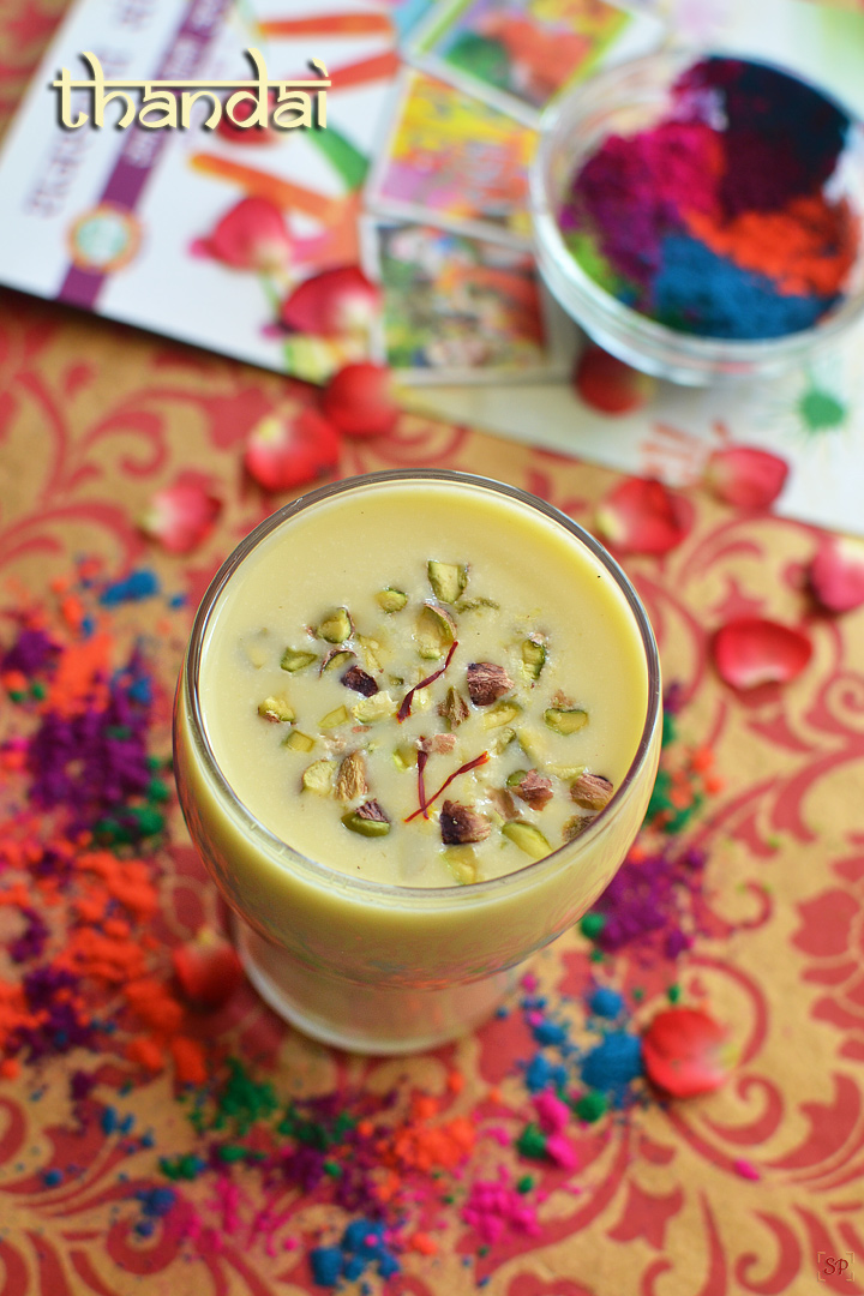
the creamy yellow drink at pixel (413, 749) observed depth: 0.275 metres.
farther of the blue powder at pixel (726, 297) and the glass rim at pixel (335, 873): The blue powder.
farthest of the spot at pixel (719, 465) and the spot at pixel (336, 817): The spot at pixel (719, 465).
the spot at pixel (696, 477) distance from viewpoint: 0.385 metres.
